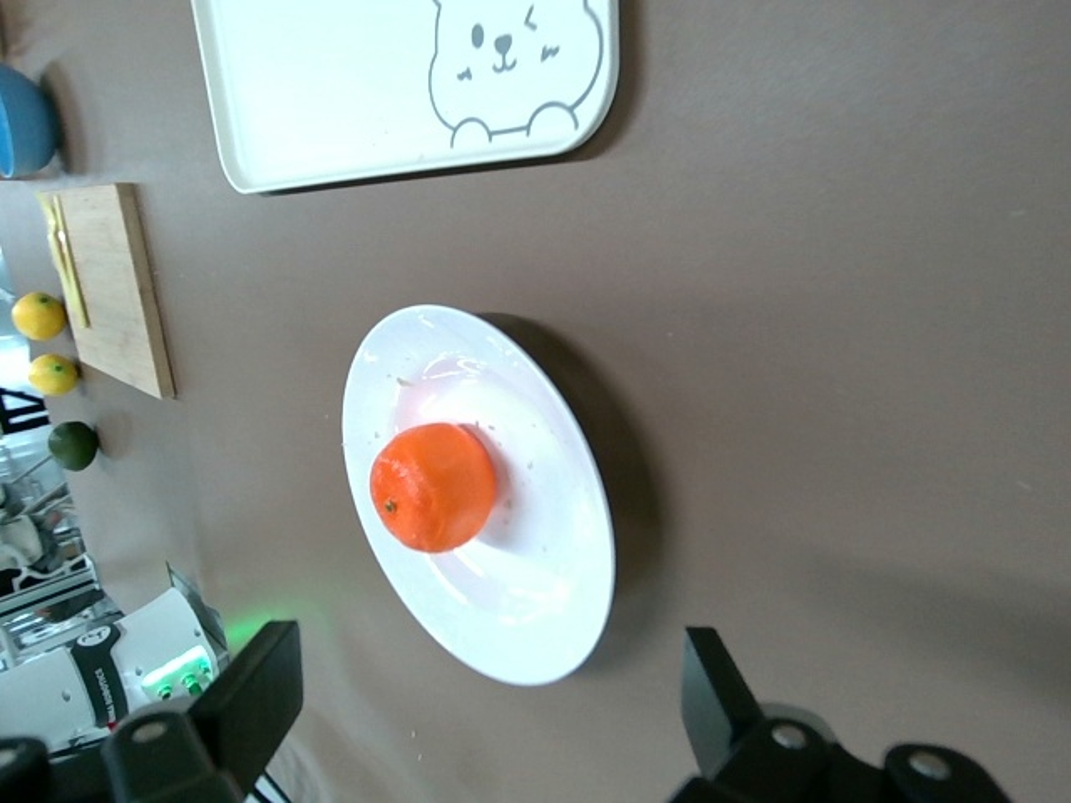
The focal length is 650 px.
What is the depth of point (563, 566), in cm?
36.2
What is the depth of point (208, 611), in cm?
89.1
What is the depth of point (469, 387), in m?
0.380
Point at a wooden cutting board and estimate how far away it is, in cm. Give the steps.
Location: (121, 343)
Edges: (89, 188), (127, 381)
Apparent size = sqrt((127 - 89)^2 + (381 - 188)^2) = 197 px
Actual size ≈ 23.5 cm
Depth = focal length * actual size / apparent size = 650 * 23.5 / 197 = 77.5 cm
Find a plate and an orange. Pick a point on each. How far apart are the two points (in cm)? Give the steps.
Plate: at (519, 598), depth ≈ 39.1 cm
Orange: at (432, 489), depth ≈ 34.8 cm
Offset across the image ≈ 8.5 cm
Depth offset = 39.1 - 34.8 = 4.3 cm
Total distance = sqrt(offset across the image^2 + depth offset^2) = sqrt(8.5^2 + 4.3^2) = 9.5 cm
